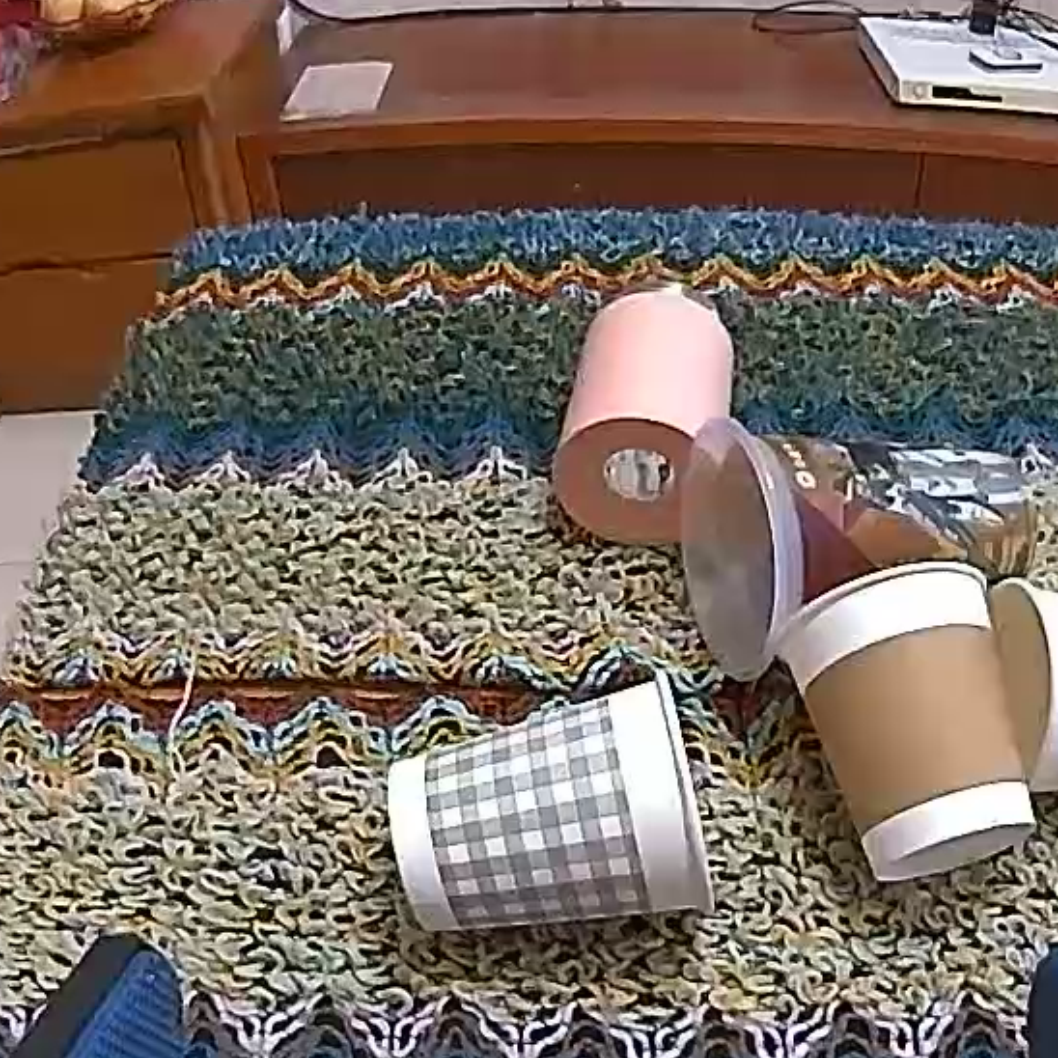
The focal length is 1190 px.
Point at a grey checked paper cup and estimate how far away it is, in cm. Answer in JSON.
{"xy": [545, 807], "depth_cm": 31.6}
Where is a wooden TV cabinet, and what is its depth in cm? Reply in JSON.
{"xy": [782, 112], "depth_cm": 134.3}
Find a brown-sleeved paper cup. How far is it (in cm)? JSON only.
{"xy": [912, 715], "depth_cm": 33.8}
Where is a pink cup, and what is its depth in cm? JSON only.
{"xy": [647, 392], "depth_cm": 42.9}
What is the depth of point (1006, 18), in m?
1.490
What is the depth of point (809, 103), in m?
1.366
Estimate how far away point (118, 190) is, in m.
1.271
